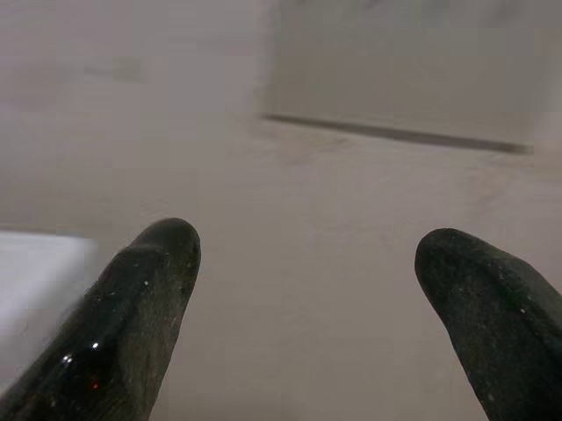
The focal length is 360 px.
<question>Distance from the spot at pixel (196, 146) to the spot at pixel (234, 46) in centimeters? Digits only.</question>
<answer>11.8</answer>
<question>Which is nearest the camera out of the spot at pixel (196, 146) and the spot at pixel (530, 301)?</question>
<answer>spot at pixel (530, 301)</answer>
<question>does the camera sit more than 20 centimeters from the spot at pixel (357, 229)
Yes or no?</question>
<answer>Yes.</answer>
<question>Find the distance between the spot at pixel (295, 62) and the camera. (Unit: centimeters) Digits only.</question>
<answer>37.1</answer>
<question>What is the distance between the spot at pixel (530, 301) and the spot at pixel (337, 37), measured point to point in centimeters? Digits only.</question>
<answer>35.0</answer>
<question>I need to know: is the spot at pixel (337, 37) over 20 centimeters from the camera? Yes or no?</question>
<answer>Yes.</answer>
